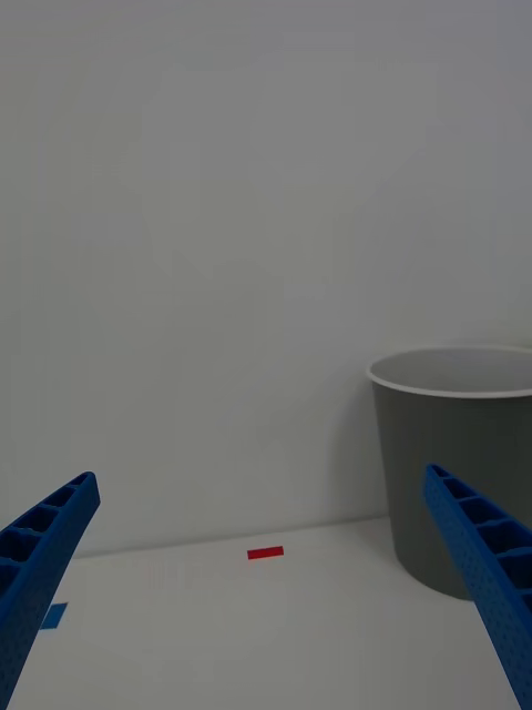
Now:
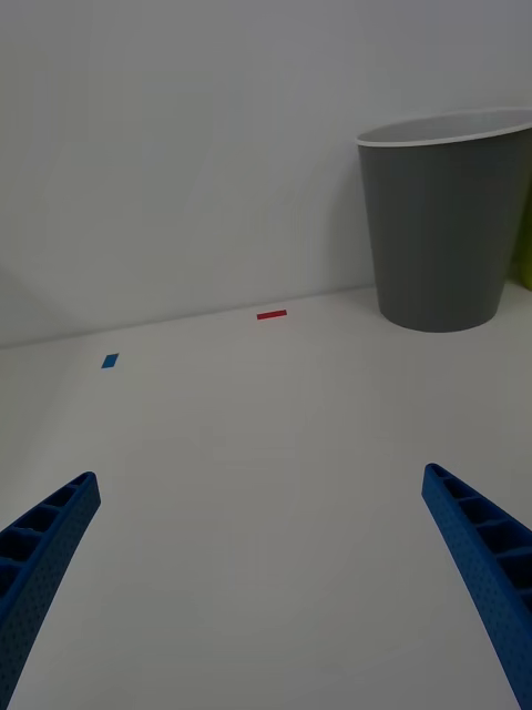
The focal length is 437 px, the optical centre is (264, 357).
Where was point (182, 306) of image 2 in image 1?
[158, 534]
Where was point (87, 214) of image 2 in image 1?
[61, 427]
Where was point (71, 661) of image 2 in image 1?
out of view
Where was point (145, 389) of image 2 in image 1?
[95, 678]
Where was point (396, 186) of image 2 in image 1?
[419, 432]
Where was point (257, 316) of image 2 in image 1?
[248, 554]
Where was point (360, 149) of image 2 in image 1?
[375, 386]
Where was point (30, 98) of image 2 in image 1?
[22, 310]
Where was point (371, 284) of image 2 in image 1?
[380, 514]
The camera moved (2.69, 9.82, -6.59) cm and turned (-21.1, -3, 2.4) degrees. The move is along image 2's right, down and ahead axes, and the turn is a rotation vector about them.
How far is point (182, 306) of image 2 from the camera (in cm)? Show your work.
Same point in image 1: (158, 534)
Lens distortion: small
Corrected for the turn = (158, 534) rotated by (21.1, 3, -2.4) degrees = (193, 367)
Disparity in y = 367 − 306 = 61 px
Pixels from centre = 367 − 357 = 10 px
Depth = (focal length × move down − pixels from centre × move ahead) ÷ disparity = (437 × 9.82 − 10 × (-6.59)) ÷ 61 = (4291.34 − (-65.9)) ÷ 61 = 4357.24 ÷ 61 = 71.4 cm
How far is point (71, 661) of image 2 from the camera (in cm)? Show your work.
Same point in image 1: out of view, so can't triangulate
Depth by eye ≈ 29.0 cm
